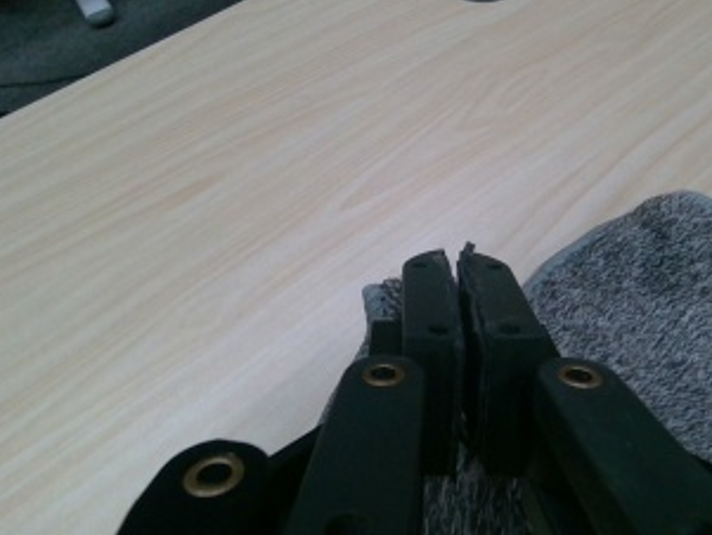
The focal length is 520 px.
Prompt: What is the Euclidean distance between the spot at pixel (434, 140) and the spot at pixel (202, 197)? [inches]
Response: 4.5 in.

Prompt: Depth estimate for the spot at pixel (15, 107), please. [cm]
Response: 134.7 cm.

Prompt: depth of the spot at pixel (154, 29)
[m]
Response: 1.442 m.

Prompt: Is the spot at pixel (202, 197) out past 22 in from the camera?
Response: Nope.

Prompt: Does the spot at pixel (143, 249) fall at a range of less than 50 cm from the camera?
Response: Yep.

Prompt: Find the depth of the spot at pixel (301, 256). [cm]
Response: 22.8 cm.

